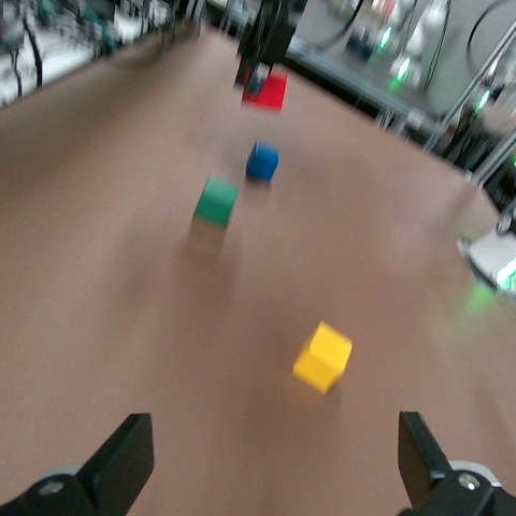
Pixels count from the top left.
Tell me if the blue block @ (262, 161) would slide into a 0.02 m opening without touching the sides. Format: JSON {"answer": false}
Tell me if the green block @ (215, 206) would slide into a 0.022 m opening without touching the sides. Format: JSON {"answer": false}
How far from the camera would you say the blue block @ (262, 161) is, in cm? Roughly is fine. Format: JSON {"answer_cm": 79}
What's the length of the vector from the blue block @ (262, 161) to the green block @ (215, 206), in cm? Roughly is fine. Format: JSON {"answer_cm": 20}
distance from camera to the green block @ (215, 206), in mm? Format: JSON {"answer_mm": 631}
